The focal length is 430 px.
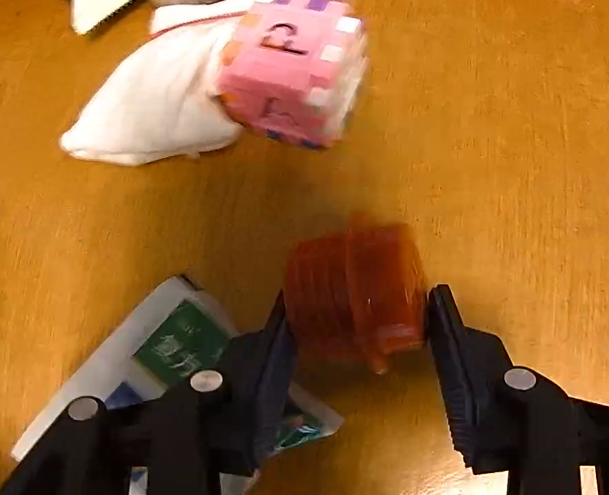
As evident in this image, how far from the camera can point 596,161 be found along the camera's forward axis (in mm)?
130

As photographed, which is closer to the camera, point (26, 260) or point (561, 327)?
point (561, 327)

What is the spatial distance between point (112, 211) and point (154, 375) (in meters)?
0.06

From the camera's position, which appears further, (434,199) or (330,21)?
(434,199)

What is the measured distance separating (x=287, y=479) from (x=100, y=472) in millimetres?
71

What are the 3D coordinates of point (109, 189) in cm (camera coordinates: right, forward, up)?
(-7.9, 15.6, 2.1)

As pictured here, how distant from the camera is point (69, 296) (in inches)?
5.77

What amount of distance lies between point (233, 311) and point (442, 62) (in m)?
0.12

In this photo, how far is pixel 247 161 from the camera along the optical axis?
0.15m

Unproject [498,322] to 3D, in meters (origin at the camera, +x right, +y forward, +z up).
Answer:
(0.061, 0.123, -0.025)

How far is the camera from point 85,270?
0.15m

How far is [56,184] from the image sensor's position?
161mm

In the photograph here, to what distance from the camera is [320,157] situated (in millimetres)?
146

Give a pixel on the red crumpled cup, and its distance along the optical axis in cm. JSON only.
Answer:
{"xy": [354, 293], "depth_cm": 10.1}

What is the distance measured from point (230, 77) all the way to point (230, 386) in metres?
0.09

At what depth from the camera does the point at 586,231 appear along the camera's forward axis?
0.12 m

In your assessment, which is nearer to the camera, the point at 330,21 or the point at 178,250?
the point at 330,21

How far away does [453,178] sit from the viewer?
13.7 centimetres
